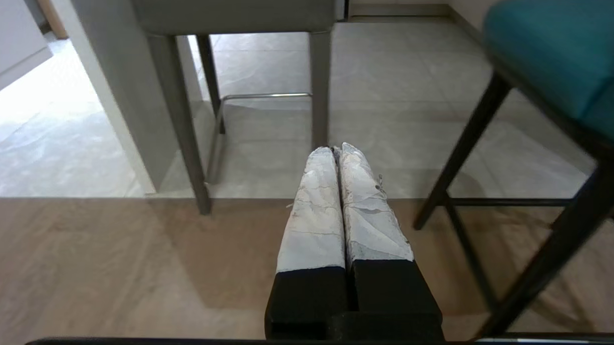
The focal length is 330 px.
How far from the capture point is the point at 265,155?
122.3 cm

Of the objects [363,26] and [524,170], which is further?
[363,26]

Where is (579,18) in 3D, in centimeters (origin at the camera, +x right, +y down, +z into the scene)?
(36.6, -20.7, 43.3)

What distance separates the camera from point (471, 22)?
6.679 feet

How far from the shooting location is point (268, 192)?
42.47 inches

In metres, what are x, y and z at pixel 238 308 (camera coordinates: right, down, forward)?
(-0.167, 0.335, 0.792)

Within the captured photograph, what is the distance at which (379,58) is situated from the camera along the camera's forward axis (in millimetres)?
1878

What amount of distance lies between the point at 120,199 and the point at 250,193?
1.393 ft

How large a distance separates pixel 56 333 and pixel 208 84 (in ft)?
2.773

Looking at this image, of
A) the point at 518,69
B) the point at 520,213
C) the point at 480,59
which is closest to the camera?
the point at 518,69

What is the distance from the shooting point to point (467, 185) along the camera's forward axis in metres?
1.096

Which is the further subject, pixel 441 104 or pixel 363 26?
pixel 363 26

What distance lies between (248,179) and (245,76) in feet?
2.692

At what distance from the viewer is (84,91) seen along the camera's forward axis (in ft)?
5.285

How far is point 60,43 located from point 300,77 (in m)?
1.637

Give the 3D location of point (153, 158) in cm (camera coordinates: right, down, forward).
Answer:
(-49.7, -4.4, 104.5)

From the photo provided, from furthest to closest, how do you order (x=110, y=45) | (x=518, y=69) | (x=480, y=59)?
(x=480, y=59) → (x=110, y=45) → (x=518, y=69)

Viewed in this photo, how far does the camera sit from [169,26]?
0.633 metres

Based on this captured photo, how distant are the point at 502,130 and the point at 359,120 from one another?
0.588 m

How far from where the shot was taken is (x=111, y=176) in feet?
3.733

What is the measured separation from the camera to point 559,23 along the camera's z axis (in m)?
0.431

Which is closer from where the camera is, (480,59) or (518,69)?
(518,69)

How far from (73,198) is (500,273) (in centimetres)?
131.6
